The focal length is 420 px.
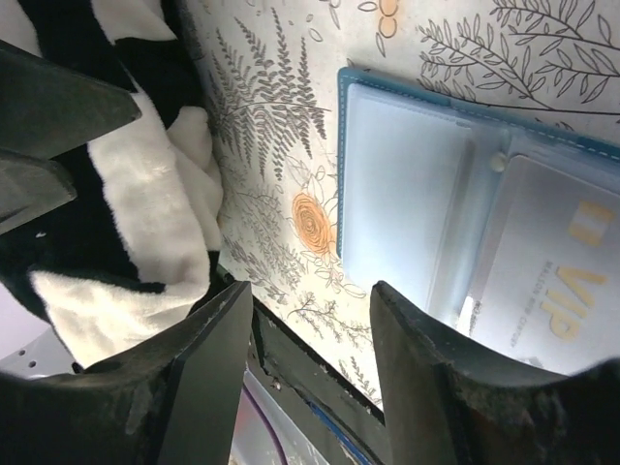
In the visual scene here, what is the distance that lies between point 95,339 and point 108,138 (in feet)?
0.397

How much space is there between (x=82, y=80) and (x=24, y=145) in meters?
0.044

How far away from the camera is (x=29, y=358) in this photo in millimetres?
374

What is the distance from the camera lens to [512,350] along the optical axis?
0.469ft

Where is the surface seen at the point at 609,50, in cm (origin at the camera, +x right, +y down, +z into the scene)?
(7.6, -4.6, 10.5)

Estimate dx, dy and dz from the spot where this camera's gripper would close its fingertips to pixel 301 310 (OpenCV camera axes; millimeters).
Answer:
(-6, 38, 165)

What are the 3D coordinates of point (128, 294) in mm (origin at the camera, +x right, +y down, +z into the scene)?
(-100, 34, 230)

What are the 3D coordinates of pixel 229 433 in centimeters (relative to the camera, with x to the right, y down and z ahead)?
(-2.2, 5.4, 11.1)

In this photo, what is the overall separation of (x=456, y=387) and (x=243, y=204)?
29.0cm

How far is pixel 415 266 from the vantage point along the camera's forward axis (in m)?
0.179

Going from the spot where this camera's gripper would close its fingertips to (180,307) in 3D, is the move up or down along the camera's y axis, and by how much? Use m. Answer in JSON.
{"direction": "down", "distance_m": 0.025}

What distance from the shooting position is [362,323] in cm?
25.0

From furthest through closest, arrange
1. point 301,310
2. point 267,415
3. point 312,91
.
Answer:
point 267,415 → point 301,310 → point 312,91

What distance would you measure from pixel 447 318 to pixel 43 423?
152 millimetres

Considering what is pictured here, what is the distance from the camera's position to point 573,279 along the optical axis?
11.7 centimetres

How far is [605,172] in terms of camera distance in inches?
4.08

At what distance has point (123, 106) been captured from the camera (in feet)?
0.584

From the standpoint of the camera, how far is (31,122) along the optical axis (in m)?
0.180

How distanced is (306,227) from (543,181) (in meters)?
0.163

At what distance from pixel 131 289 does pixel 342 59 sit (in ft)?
0.534

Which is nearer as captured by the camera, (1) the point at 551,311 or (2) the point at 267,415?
(1) the point at 551,311

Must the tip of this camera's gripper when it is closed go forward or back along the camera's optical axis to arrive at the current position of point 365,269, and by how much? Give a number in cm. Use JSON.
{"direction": "forward", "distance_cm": 5.9}

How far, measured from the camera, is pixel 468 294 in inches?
6.03

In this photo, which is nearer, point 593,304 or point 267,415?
point 593,304

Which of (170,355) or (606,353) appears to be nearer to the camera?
(170,355)

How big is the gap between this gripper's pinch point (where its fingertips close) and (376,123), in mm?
70

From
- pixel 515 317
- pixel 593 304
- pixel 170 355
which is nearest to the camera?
pixel 170 355
